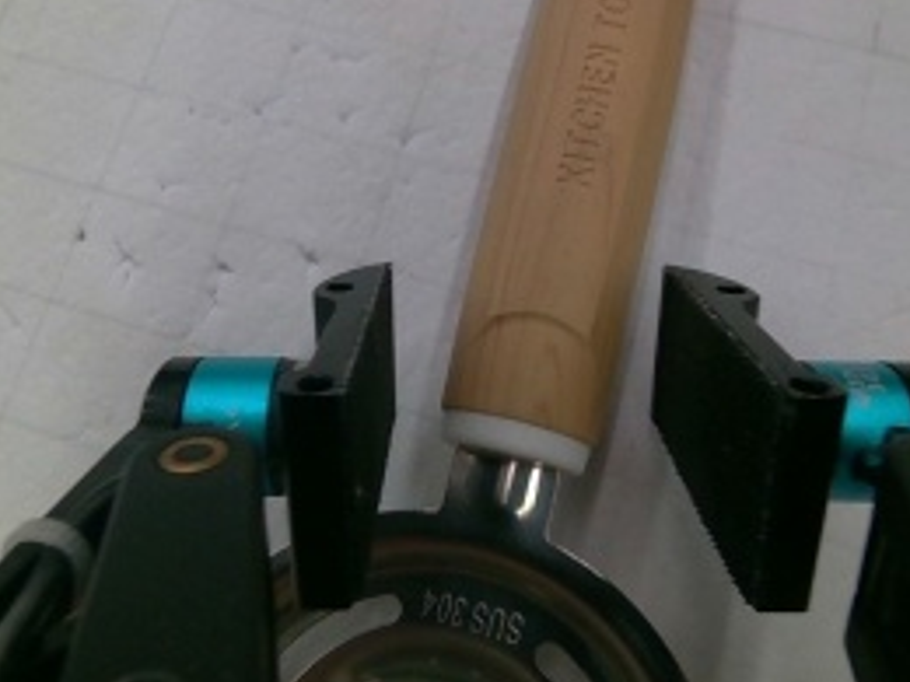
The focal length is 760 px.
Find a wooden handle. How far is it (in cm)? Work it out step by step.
Pixel: (561, 246)
Edge pixels: (507, 130), (661, 163)
Size in pixels = √((661 - 507)² + (163 - 130)²) = 157 px
Real size ≈ 2.2 cm
Depth = focal length · real size / size in pixels = 760 · 2.2 / 157 = 10.6 cm
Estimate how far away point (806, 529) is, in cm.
7.0
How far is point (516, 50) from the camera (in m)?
0.130
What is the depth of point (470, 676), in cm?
9.1
